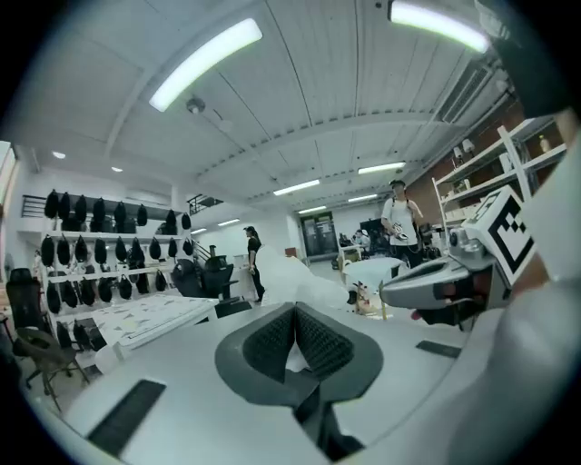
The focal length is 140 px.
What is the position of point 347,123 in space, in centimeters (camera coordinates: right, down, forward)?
(86.6, -178.3, 176.7)

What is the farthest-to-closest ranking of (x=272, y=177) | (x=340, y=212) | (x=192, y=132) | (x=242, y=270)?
(x=340, y=212)
(x=272, y=177)
(x=242, y=270)
(x=192, y=132)

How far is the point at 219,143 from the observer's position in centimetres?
196.5

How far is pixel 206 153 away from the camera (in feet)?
6.93

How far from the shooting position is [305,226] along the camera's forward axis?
5.33 m

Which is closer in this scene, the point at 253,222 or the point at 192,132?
the point at 192,132

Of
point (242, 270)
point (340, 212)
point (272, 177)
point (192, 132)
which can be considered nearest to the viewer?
point (192, 132)

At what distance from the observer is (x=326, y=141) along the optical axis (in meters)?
2.35

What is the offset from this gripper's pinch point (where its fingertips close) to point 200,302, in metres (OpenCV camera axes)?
(-0.607, 0.392, 0.622)

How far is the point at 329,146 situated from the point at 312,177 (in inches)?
53.25

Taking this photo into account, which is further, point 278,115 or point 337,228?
point 337,228

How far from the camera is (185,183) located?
7.967 ft

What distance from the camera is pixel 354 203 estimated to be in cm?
496.5

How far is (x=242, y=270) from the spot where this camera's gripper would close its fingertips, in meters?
2.81

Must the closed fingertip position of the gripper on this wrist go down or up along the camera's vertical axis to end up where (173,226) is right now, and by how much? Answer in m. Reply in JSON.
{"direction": "up", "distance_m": 0.167}

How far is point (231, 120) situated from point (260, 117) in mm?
416

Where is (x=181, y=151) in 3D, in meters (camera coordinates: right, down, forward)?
(-1.992, -1.474, 1.818)

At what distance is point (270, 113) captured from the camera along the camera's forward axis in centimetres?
160.1

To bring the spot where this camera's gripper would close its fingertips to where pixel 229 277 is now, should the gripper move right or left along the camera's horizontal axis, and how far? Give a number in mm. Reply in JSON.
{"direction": "left", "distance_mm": 865}

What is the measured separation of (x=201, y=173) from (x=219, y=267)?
2.44 meters

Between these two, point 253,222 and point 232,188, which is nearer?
point 232,188

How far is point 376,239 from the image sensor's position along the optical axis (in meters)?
4.35

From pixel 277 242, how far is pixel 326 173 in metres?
2.85

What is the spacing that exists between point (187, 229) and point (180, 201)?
0.93 meters

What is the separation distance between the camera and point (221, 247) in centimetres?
531.1

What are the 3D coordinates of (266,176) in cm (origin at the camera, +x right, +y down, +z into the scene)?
(-70.0, -150.2, 340.2)

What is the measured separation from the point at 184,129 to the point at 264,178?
2214 mm
